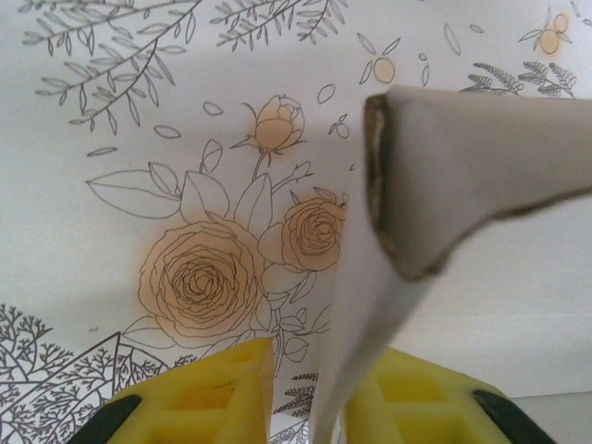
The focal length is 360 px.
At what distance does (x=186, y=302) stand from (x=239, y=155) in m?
0.050

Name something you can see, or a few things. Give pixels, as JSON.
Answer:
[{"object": "paper box", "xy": [462, 166]}]

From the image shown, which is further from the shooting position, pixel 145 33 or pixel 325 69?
pixel 325 69

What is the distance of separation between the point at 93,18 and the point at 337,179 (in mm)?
87

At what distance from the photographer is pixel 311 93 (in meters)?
0.123

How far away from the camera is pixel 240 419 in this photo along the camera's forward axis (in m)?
0.064

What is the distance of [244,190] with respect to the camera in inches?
4.65

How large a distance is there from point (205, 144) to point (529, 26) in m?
0.150

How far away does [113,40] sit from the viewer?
10.1 centimetres

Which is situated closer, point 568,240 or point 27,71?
point 27,71

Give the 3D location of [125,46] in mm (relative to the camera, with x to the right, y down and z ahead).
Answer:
(-50, -50, 102)

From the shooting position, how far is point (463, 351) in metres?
0.152

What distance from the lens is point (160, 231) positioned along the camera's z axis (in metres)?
0.110

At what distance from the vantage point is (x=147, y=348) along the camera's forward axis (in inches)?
4.39

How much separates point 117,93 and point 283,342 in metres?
0.096

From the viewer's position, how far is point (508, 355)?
159mm

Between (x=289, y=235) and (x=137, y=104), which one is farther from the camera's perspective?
(x=289, y=235)

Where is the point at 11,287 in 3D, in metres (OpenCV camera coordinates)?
(-0.079, 0.018, 0.098)
